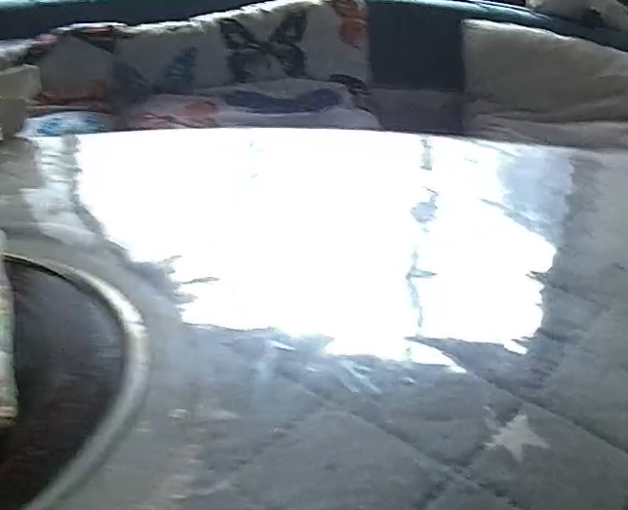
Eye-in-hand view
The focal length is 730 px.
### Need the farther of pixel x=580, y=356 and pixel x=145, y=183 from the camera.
pixel x=145, y=183

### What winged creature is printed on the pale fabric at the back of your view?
A butterfly.

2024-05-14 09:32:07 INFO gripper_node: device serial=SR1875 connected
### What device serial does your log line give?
The log line gives the device serial as SR1875.

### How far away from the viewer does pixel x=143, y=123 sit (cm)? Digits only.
153.6

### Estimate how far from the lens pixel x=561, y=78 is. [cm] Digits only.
171.8

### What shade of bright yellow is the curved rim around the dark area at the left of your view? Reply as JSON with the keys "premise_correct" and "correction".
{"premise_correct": false, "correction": "The rim is not bright yellow; it is a pale, greyish colour."}

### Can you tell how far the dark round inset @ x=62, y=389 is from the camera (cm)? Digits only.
24.6

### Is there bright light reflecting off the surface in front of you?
Yes, there is.

